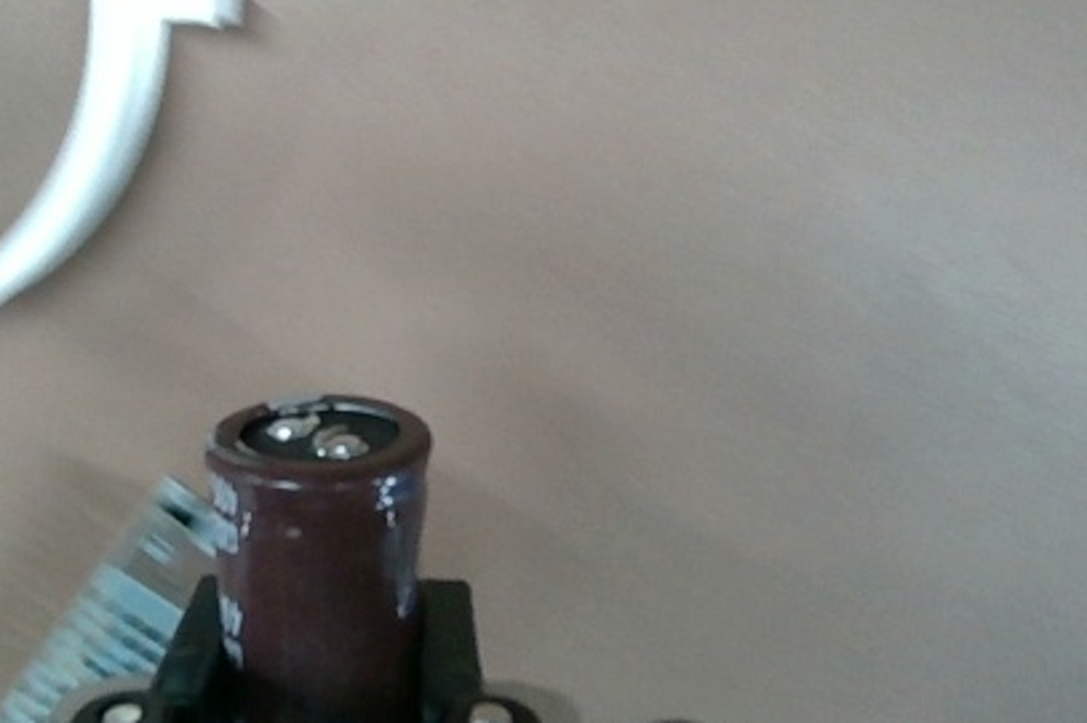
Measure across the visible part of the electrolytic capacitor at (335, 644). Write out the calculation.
True size ≈ 2.6 cm
Opposite edges: (225, 644), (420, 644)
Size in pixels = 420 − 225 = 195 px
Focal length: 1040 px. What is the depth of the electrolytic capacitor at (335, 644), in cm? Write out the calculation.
Distance from the camera = focal length × true size / size in pixels = 1040 × 2.6 / 195 = 13.9 cm
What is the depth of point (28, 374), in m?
0.27
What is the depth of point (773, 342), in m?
0.26
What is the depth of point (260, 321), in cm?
26.4
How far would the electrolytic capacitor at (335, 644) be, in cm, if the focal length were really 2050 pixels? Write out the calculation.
Distance from the camera = focal length × true size / size in pixels = 2050 × 2.6 / 195 = 27.3 cm
